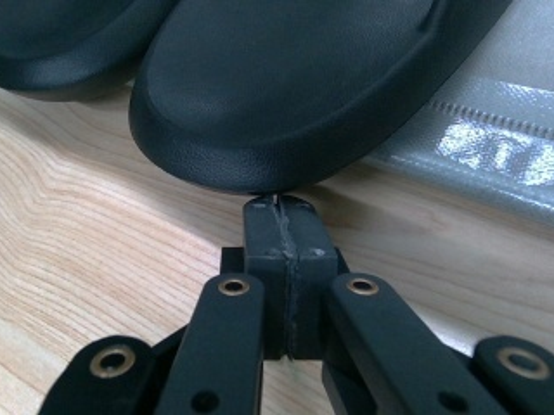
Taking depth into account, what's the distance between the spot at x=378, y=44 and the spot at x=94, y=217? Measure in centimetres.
11.4cm

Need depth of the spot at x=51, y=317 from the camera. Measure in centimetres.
12.5cm

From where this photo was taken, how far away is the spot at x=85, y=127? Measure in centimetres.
16.0cm

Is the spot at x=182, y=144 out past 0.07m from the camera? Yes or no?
yes

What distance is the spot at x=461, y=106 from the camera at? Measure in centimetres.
12.8cm

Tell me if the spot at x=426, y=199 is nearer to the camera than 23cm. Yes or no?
yes

